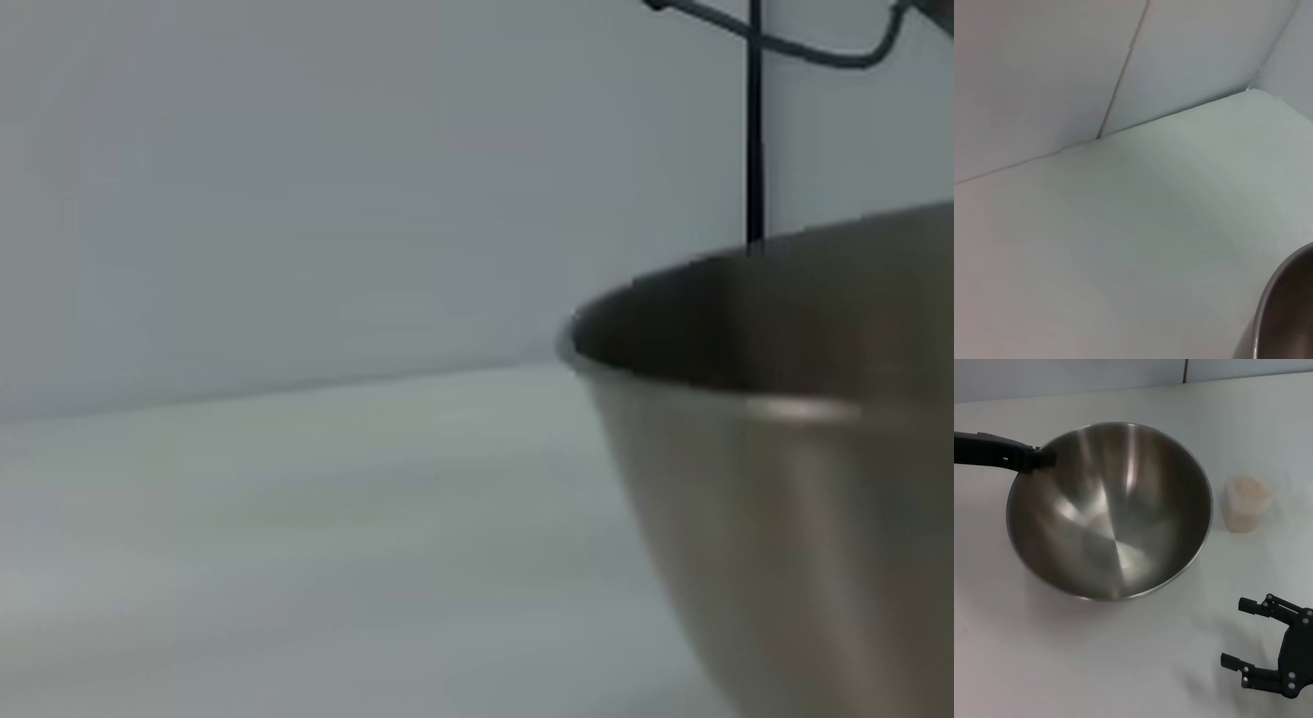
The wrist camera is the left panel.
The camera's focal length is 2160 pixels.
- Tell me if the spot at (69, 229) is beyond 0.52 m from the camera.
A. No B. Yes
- B
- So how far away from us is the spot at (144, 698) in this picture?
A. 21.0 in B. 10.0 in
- A
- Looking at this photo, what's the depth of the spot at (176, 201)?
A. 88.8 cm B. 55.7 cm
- A
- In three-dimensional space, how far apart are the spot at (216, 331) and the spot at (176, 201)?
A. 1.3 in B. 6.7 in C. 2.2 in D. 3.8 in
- C
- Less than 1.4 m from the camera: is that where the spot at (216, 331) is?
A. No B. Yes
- B
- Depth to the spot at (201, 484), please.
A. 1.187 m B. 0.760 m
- B
